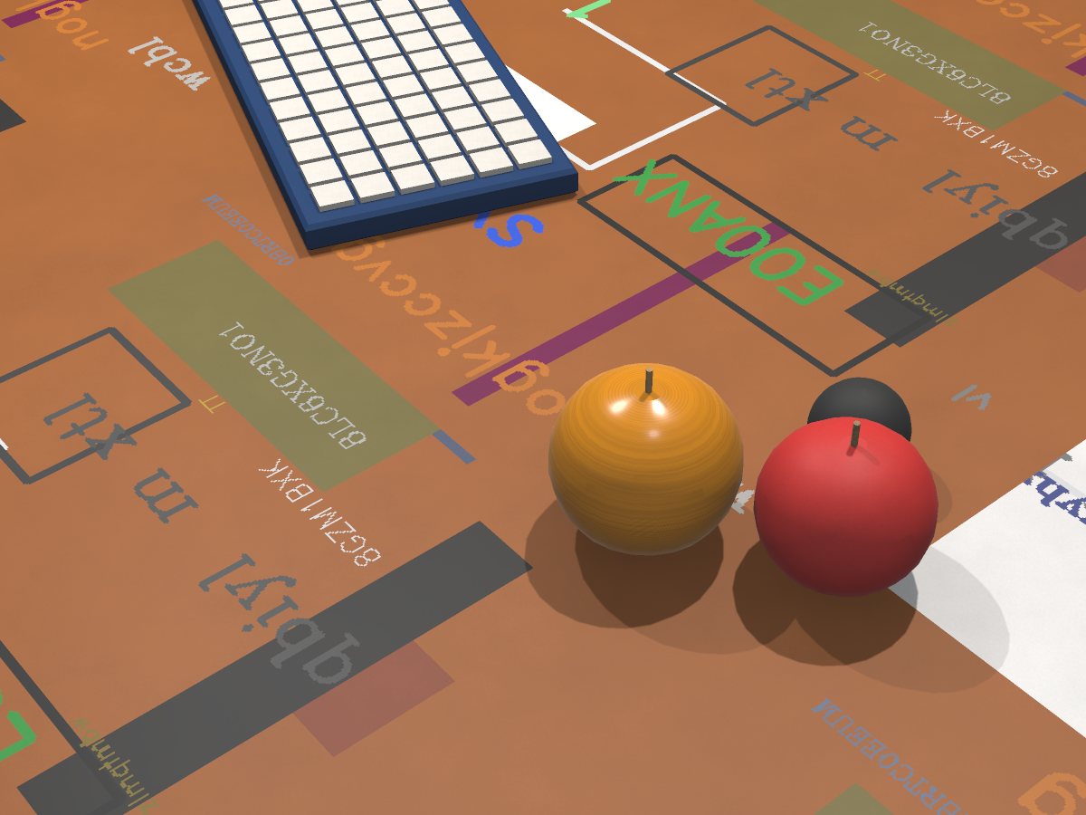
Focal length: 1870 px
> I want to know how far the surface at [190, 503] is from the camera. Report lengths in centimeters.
71.9
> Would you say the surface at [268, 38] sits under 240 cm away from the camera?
yes
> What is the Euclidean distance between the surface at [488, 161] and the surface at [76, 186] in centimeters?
19.5
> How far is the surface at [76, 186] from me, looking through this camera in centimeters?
88.0
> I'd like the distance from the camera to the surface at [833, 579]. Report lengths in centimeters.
65.3
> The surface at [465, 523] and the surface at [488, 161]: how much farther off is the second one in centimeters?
15.3
